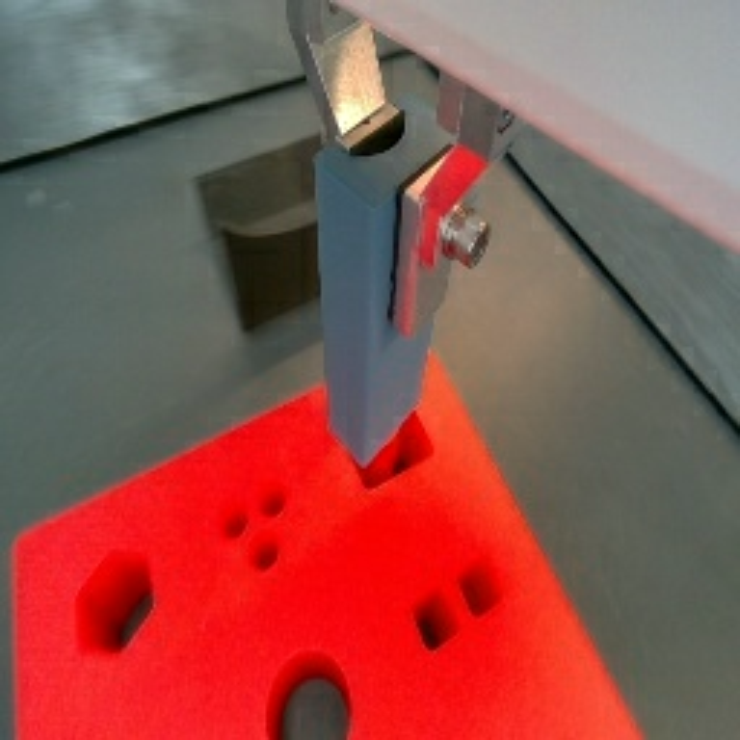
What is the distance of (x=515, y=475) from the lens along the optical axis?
293 mm

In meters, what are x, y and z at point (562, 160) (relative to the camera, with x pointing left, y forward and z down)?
(-0.184, 0.412, -0.146)

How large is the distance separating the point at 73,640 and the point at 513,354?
0.966 ft

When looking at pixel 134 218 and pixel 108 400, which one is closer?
pixel 108 400

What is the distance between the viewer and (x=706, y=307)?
329 millimetres

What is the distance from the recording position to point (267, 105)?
47.6 cm

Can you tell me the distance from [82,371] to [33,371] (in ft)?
0.112

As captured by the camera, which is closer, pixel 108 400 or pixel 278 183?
pixel 108 400

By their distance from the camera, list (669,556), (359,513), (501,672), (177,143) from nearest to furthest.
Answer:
(501,672)
(359,513)
(669,556)
(177,143)

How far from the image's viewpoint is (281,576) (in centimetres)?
21.0

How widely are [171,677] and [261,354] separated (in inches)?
6.97

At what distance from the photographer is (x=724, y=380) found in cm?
31.9

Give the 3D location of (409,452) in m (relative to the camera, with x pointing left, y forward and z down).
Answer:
(-0.028, 0.268, 0.035)

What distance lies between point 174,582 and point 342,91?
0.573ft

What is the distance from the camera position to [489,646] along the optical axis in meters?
0.199

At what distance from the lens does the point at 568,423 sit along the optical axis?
312mm

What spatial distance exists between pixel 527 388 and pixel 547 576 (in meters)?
0.131

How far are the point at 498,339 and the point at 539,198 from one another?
0.476ft

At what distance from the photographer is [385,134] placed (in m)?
0.128

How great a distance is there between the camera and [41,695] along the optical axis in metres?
0.184

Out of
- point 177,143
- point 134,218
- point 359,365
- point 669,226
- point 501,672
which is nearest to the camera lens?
point 359,365

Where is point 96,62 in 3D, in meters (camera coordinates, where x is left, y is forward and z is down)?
(0.247, 0.419, -0.218)

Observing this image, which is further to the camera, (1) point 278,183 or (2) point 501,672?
(1) point 278,183
